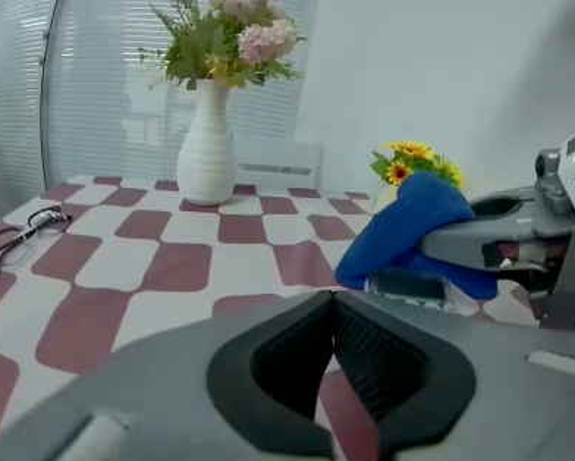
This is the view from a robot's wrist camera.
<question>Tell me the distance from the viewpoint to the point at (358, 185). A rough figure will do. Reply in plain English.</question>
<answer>Relative to the camera, the point at (358, 185) sits at a depth of 766 millimeters.</answer>
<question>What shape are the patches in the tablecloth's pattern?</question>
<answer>They are roughly square, like a checkerboard.</answer>
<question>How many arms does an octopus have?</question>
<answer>Eight</answer>
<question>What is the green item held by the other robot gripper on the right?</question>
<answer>It's blue, not green; it looks like soft cloth.</answer>
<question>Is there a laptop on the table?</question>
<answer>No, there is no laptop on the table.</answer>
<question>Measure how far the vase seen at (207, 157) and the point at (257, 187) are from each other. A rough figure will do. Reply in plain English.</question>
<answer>The vase seen at (207, 157) and the point at (257, 187) sit about 161 millimeters from each other.</answer>
